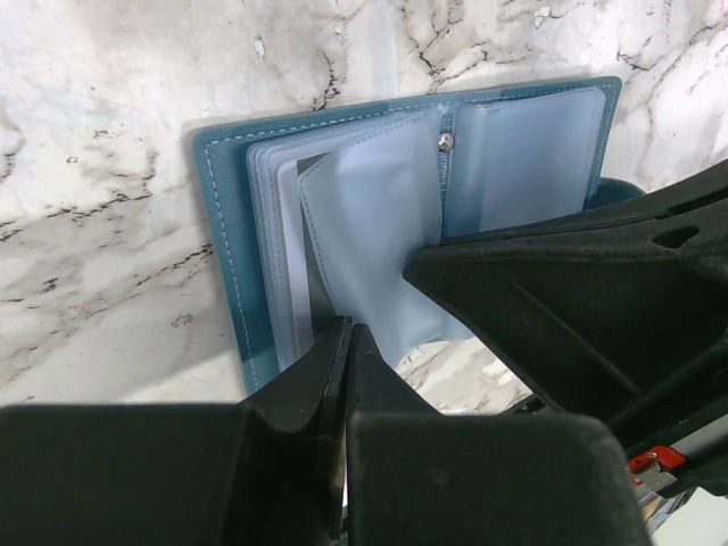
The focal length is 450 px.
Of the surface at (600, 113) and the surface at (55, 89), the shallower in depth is the surface at (55, 89).
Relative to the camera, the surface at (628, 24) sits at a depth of 171 millimeters.
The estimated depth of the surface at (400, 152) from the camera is 135 millimeters.
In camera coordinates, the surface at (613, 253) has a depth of 114 millimeters.
